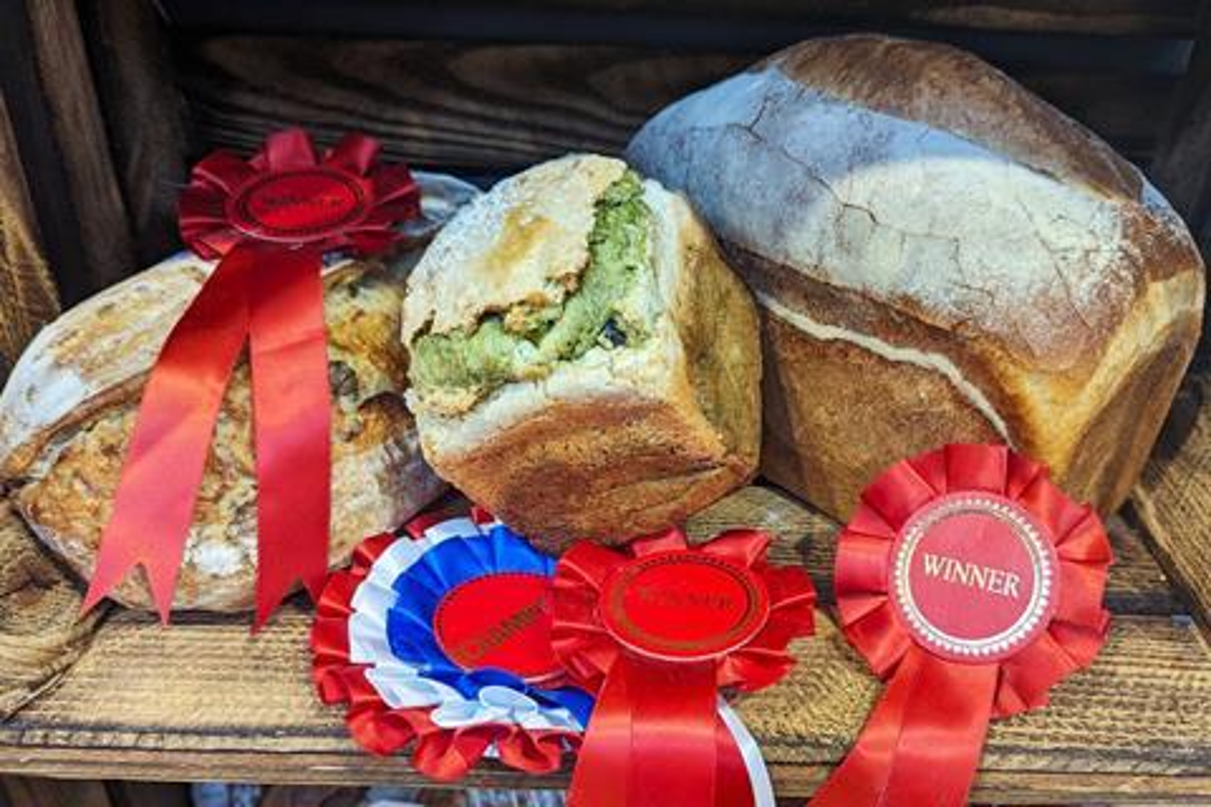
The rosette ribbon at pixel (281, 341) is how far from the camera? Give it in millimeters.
Estimated at 595 millimeters.
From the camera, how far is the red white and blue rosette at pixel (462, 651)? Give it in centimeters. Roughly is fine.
58 centimeters.
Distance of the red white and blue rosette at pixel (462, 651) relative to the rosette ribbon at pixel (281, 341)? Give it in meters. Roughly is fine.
Roughly 0.12 meters in a straight line.
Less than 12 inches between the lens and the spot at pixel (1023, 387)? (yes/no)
no
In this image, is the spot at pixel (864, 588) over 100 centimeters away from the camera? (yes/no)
no
